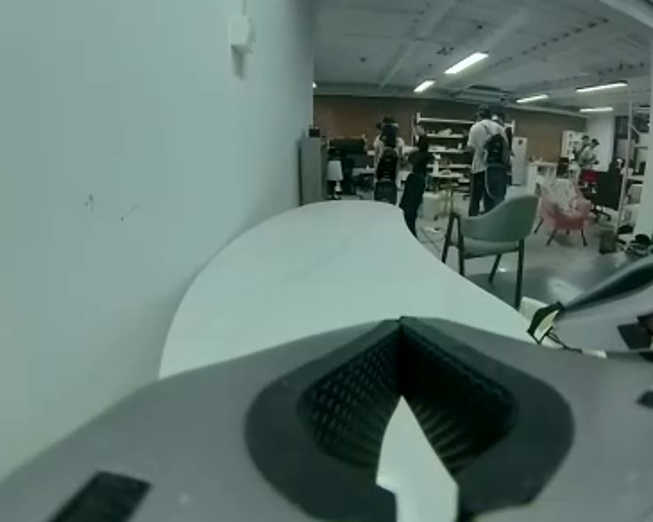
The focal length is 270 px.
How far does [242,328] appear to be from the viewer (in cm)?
45.4

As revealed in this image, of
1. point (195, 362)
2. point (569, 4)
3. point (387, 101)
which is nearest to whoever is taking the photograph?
point (195, 362)

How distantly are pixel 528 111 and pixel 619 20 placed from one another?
2.827 meters

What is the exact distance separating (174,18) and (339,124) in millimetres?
4605

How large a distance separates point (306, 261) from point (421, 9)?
3.201m

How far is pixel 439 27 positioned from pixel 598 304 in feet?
12.799

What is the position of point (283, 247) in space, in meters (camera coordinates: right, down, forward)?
(-0.114, -0.034, 0.742)

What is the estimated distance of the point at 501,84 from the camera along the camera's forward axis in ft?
11.184

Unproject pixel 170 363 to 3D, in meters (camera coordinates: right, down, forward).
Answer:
(-0.219, 0.150, 0.378)

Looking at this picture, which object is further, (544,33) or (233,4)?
(544,33)

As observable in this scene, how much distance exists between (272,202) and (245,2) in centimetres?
78.2

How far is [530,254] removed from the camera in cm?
254.6

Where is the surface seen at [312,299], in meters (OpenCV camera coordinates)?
(-0.027, 0.071, 0.523)

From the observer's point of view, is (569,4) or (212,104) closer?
(212,104)

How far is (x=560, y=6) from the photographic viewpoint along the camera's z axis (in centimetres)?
124.8

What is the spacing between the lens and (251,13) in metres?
0.638

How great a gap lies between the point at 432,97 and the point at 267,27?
4.292 meters

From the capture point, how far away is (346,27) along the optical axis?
8.756 ft

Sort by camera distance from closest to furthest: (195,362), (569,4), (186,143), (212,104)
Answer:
(195,362) → (186,143) → (212,104) → (569,4)

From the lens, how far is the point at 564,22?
1495mm

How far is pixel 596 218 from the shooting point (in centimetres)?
336.2

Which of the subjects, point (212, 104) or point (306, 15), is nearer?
point (212, 104)

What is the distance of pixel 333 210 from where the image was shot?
1070 mm
